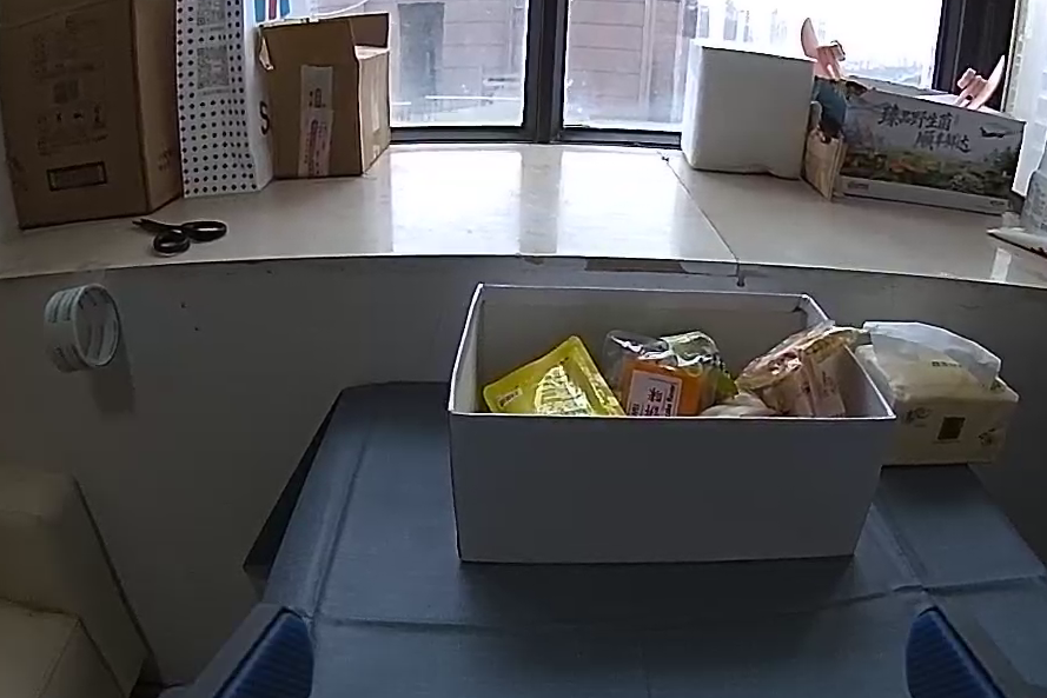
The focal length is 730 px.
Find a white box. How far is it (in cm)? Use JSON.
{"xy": [539, 490], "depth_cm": 45.1}
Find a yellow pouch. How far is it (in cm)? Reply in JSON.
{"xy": [558, 384], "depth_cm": 54.7}
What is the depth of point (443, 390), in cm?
67.6
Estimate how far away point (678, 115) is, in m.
1.140
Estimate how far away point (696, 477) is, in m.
0.455
